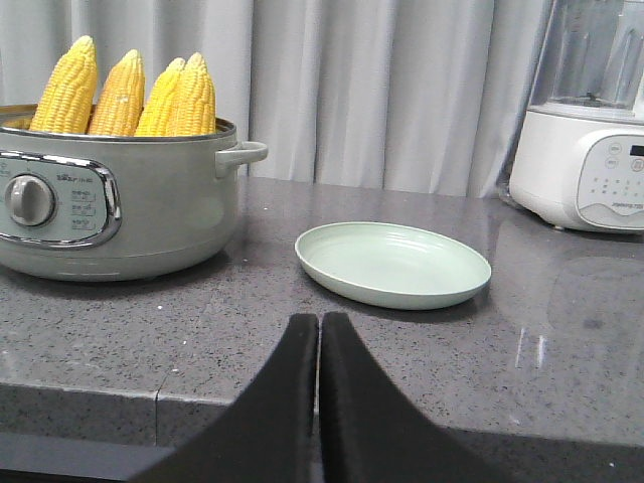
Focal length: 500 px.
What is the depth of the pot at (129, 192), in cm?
42.6
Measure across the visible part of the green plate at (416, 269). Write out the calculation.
Real size ≈ 18.8 cm
Edges: (296, 253), (488, 279)
Size in the image = √((488 − 296)² + (279 − 253)²) = 194 px
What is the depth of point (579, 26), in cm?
76.9
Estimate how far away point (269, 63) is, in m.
0.876
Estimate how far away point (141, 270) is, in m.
0.431
